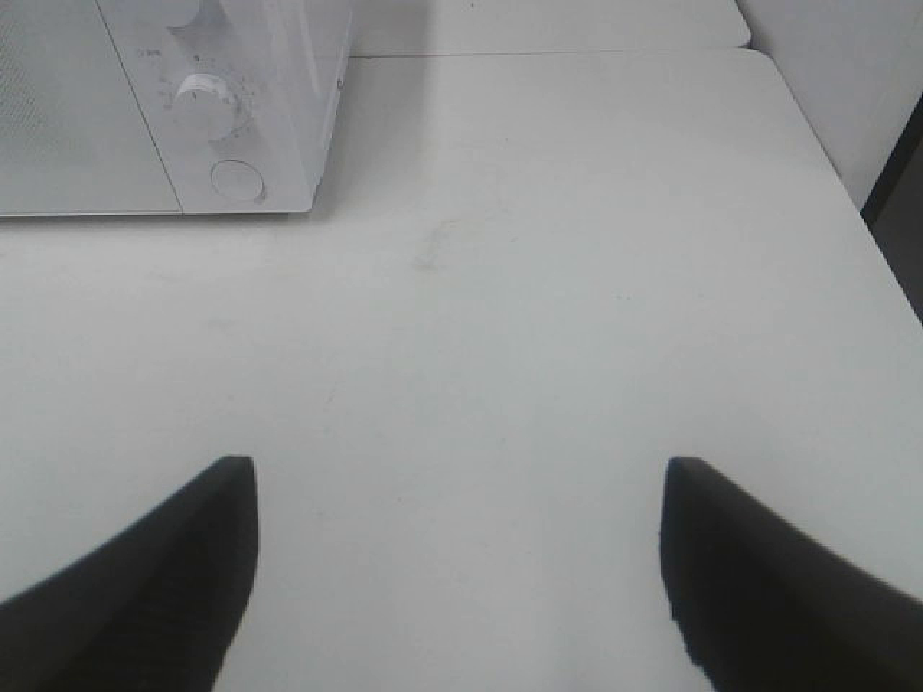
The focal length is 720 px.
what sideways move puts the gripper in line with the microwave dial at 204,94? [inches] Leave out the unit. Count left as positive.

5.7

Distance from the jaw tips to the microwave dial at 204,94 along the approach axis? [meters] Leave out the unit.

0.350

